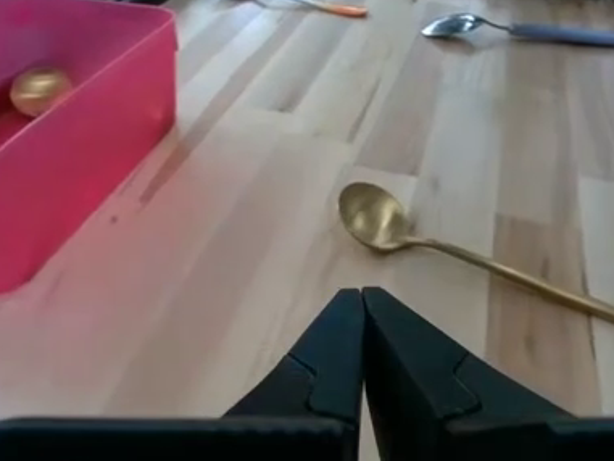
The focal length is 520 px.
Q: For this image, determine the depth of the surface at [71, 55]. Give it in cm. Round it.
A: 34 centimeters
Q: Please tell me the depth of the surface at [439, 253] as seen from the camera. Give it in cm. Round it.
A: 25 centimeters
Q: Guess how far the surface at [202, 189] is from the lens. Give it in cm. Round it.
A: 29 centimeters
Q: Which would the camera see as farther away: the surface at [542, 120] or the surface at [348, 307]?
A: the surface at [542, 120]
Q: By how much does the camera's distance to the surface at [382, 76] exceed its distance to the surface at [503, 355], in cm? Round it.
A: 18 centimeters
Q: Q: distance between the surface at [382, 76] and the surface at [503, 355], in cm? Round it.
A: 24 centimeters
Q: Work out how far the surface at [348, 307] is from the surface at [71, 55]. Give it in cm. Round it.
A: 32 centimeters
